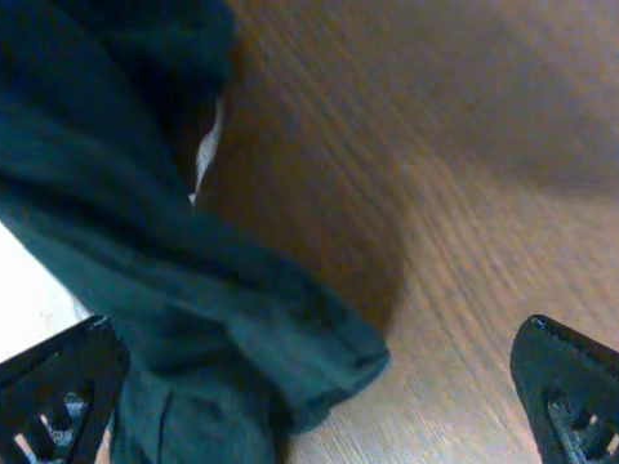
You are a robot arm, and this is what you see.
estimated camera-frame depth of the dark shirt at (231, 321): 18 centimeters
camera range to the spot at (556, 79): 18 centimeters
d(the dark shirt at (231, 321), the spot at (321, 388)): 5 centimeters
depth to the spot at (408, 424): 18 centimeters
